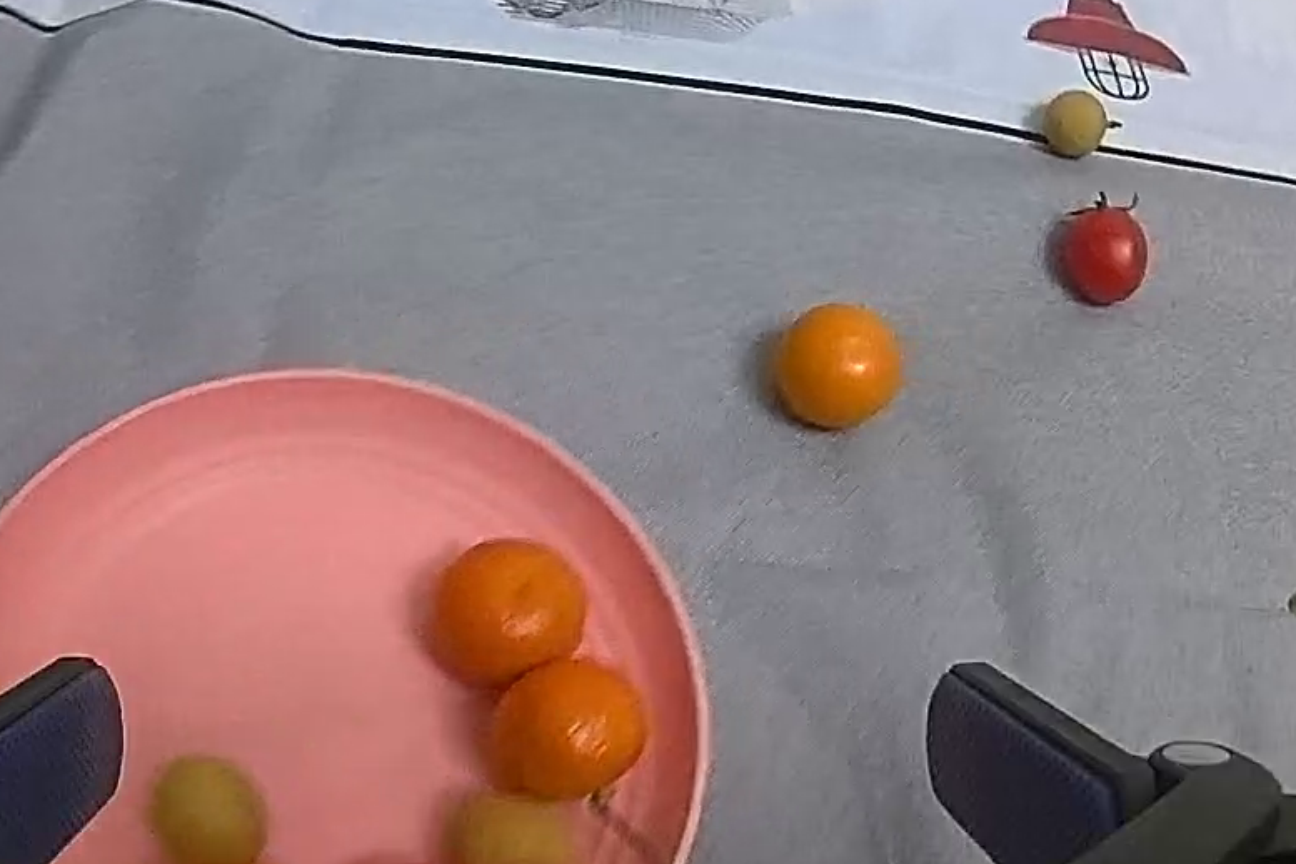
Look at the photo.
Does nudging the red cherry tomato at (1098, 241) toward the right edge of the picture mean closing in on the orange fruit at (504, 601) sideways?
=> No.
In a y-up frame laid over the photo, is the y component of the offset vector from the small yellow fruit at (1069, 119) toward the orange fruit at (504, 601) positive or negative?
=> Negative.
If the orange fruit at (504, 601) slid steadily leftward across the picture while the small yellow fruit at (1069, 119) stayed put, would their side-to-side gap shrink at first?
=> No.
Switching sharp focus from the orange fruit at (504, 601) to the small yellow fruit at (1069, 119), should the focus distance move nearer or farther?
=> Farther.
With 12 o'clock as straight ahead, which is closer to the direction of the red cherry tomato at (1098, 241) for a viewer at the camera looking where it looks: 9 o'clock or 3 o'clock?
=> 3 o'clock.
